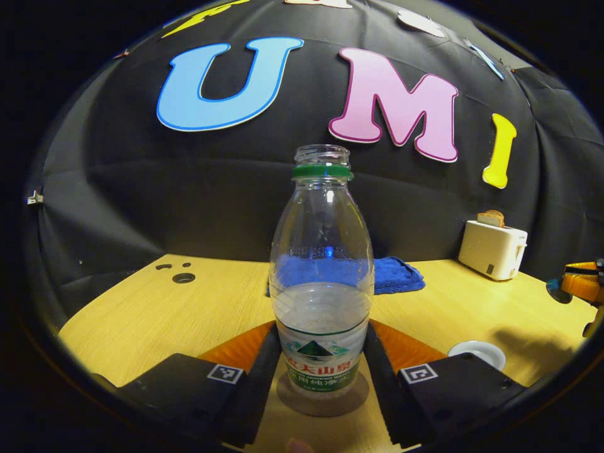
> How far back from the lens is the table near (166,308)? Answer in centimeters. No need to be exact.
26 cm from the camera.
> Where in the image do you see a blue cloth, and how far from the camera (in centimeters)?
(396,275), 39 cm
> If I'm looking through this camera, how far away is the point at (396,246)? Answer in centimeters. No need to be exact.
Looks like 46 cm.
